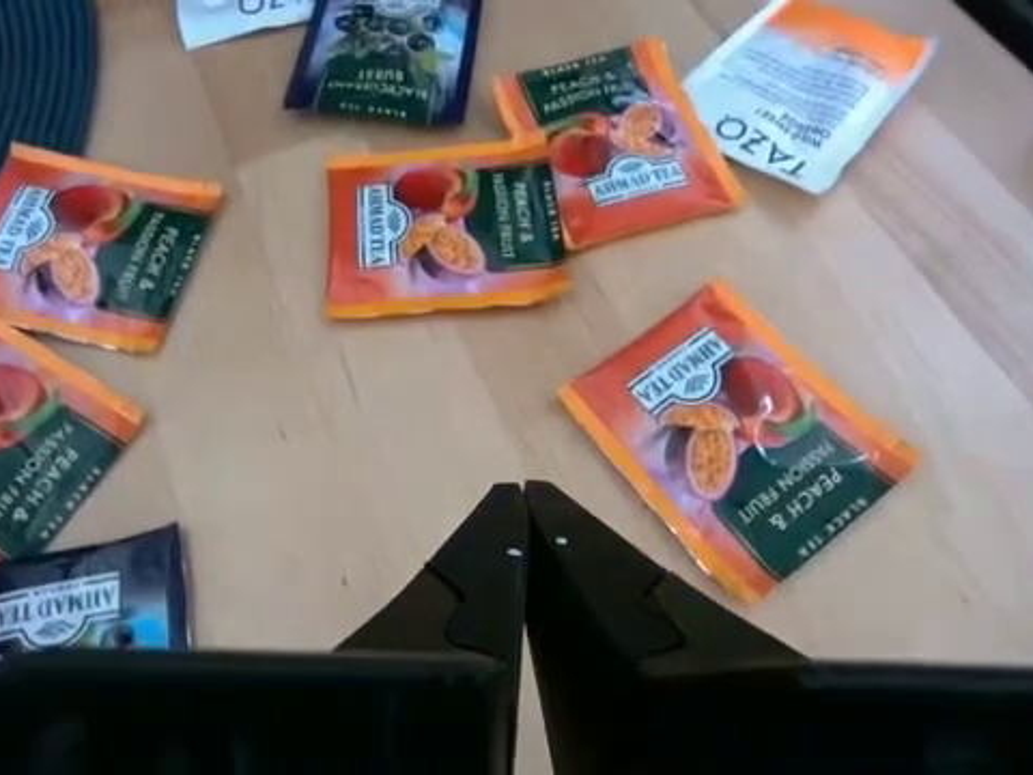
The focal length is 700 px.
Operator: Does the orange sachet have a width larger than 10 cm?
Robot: no
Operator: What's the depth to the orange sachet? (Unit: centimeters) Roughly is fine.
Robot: 19 cm
